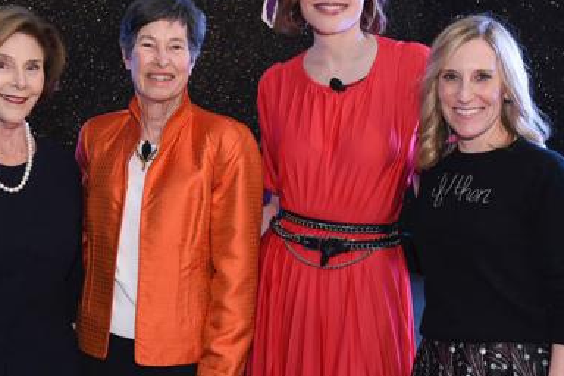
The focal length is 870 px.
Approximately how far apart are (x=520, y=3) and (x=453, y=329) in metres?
4.30

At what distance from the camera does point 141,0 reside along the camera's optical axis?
184 centimetres

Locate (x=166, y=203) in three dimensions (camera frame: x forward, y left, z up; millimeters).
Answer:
(1798, 239, -32)

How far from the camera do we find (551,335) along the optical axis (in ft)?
5.35

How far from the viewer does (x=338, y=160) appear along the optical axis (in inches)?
79.9

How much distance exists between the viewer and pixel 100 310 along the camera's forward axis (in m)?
1.83

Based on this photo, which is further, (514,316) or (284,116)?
(284,116)

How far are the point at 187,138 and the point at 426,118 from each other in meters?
0.51

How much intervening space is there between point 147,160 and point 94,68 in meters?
4.71

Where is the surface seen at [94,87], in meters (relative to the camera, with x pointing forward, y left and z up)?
(6.37, 1.38, 0.74)

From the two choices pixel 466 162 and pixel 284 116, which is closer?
pixel 466 162

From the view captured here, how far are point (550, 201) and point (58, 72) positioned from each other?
1036mm

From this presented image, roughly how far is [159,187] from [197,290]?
0.23 meters

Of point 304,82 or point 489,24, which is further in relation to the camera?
point 304,82

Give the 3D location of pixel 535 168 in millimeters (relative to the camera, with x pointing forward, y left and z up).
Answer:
(1678, -478, 38)

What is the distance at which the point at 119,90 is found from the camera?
634 centimetres

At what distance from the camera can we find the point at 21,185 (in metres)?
1.69

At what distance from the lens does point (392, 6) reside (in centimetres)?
573

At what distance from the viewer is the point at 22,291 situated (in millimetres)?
1682

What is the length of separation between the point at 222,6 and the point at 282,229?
4.14 m

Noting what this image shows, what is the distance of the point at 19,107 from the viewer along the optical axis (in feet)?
5.63
